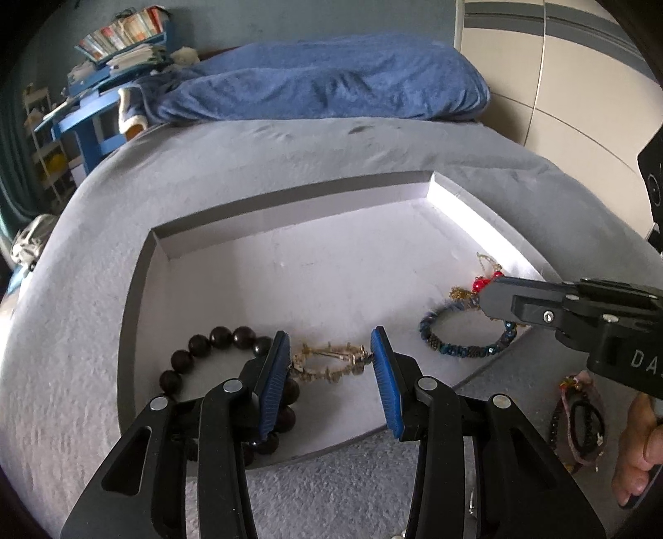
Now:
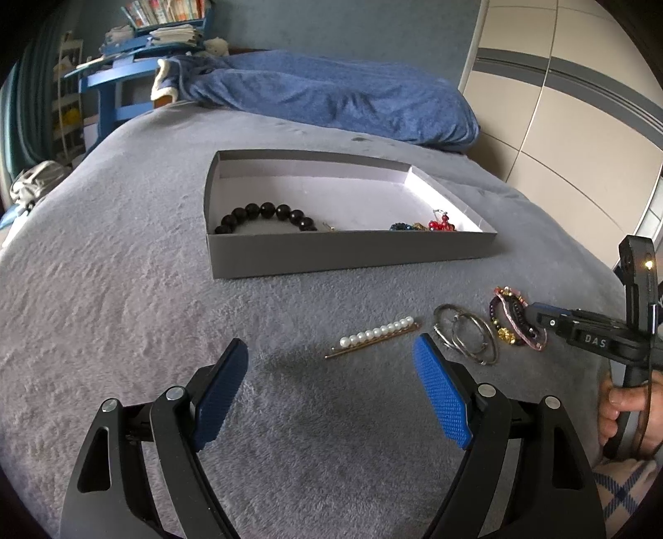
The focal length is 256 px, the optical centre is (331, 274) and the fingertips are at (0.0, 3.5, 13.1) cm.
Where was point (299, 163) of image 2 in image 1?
[269, 212]
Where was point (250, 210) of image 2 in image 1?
[195, 346]
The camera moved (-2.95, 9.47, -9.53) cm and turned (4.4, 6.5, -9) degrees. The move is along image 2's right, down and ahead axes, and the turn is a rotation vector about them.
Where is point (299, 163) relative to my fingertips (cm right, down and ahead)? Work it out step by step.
In image 1: (269, 212)
Lens distortion: too large to triangulate
Estimated depth: about 30.6 cm
Right of the camera: about -4.1 cm
Down from the camera: about -14.3 cm
From the fingertips = (right, down, depth) - fingertips = (-4.1, -14.3, 30.6) - (0.0, 3.5, 13.1) = (-4.1, -17.8, 17.5) cm
If I closed now, would that point be between the fingertips? no
